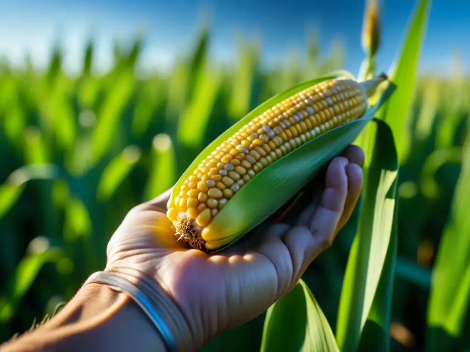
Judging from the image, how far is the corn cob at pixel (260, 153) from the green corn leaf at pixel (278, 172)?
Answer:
17 millimeters
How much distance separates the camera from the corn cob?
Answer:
405 millimeters
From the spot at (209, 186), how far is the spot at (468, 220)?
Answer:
218 millimeters
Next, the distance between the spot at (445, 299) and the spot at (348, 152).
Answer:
154 millimeters
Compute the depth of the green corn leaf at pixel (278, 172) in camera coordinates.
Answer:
397 millimeters
